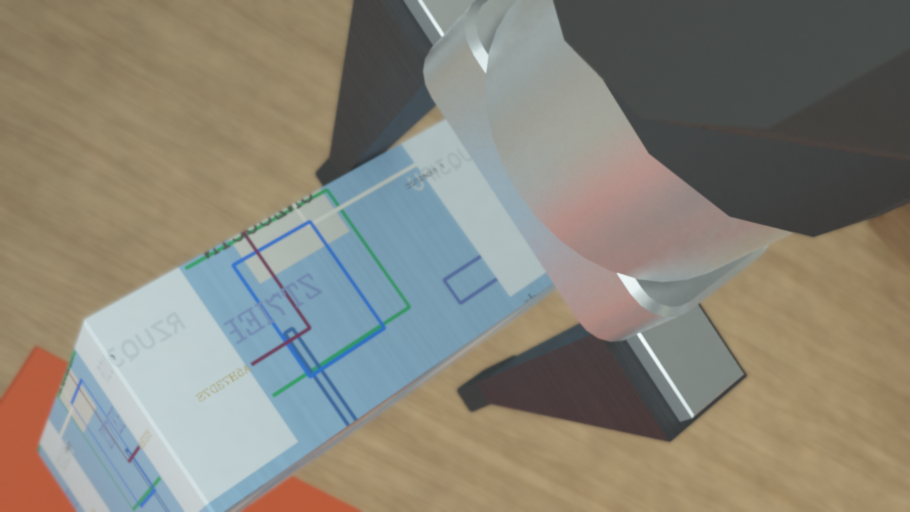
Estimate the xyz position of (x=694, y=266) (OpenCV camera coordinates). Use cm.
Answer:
(4.9, 0.2, 24.6)

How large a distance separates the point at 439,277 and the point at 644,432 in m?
0.084

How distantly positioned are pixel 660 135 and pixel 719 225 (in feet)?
0.097

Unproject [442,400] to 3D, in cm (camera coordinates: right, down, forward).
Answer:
(-1.9, 21.7, 181.1)

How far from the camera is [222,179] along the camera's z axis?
1.843 m

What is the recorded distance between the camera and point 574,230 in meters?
0.243

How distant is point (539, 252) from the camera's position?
27.6 cm

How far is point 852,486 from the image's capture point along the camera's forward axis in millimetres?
2101

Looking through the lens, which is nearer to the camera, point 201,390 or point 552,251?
point 552,251

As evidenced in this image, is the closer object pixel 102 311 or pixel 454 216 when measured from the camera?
pixel 102 311

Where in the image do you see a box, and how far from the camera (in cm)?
(288, 336), 32.7 cm

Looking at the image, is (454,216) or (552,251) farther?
(454,216)

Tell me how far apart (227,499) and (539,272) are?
11.7cm

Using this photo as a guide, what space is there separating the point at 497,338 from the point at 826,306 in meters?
0.763

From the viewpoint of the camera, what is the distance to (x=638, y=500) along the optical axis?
187.6 cm

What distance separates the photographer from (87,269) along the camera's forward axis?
166.1cm

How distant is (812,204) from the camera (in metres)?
0.204

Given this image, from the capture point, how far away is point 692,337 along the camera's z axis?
0.957ft
